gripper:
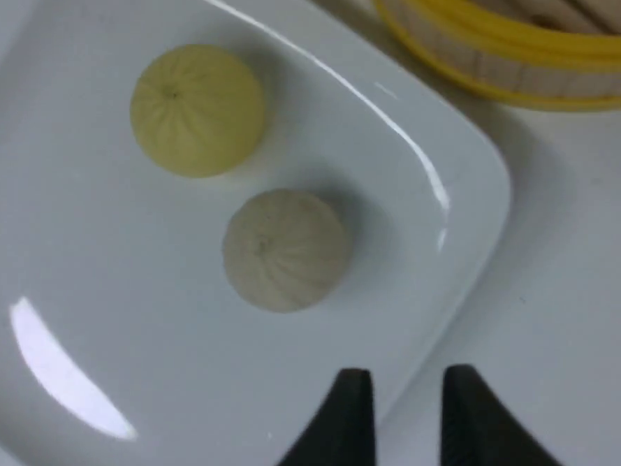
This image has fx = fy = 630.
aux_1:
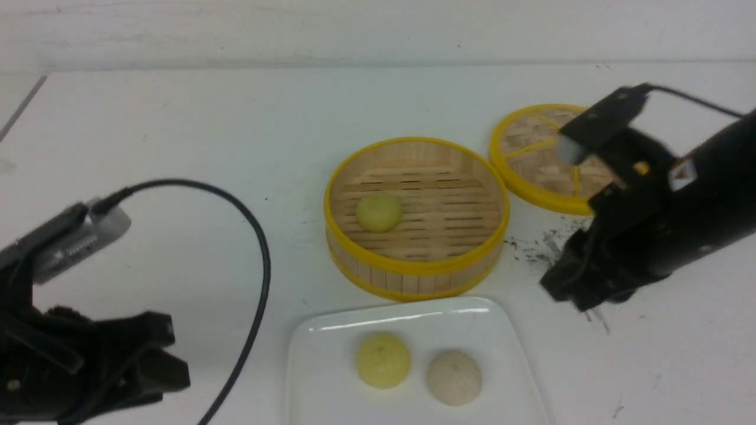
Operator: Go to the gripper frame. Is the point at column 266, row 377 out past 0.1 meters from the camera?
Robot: Yes
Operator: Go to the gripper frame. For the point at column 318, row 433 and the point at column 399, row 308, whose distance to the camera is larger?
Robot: The point at column 399, row 308
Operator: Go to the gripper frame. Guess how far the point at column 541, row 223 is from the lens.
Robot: About 0.252 meters
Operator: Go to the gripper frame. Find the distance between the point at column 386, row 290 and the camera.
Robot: About 0.266 meters
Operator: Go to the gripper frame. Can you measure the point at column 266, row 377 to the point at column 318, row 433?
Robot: About 0.193 meters
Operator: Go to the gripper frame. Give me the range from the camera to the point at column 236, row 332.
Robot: About 0.281 meters
